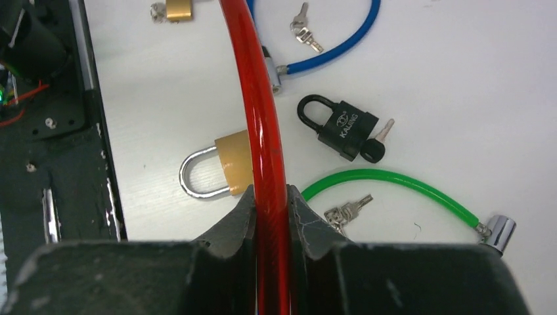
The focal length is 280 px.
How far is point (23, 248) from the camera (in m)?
0.294
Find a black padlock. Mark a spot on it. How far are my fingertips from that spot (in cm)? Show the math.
Where the fingertips would meet: pixel (274, 190), depth ≈ 15.0 cm
Black padlock: pixel (345, 131), depth ≈ 31.0 cm
Ahead = object depth - fingertip depth = 31.0 - 15.0 = 16.0 cm
Right of the fingertips ≈ 7.6 cm
Down from the fingertips ≈ -4.6 cm
Total distance = sqrt(ahead^2 + right^2 + down^2) = sqrt(16.0^2 + 7.6^2 + (-4.6)^2) = 18.3 cm
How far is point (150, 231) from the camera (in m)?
0.305
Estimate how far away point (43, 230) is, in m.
0.299
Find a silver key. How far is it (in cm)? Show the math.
Location: (304, 35)
Edge pixels: (299, 30), (321, 52)
Size in the image = sqrt((321 - 299)^2 + (52 - 30)^2) = 31 px
Actual size ≈ 4.1 cm
Depth = focal length * actual size / size in the image = 280 * 4.1 / 31 = 37.0 cm
